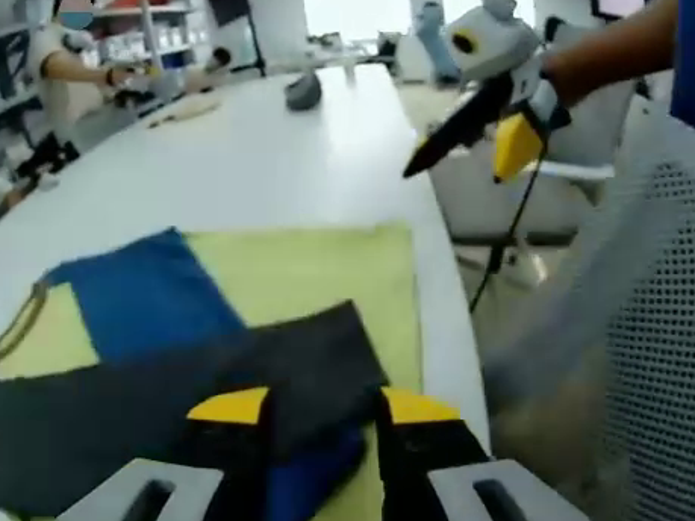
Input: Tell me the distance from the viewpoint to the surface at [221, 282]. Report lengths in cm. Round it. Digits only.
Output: 26
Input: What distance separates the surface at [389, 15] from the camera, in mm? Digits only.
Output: 3915
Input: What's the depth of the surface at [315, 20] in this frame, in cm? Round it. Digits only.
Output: 401
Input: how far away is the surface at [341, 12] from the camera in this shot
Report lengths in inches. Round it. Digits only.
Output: 154
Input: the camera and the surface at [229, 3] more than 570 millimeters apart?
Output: yep
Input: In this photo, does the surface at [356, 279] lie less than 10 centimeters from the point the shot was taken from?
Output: nope
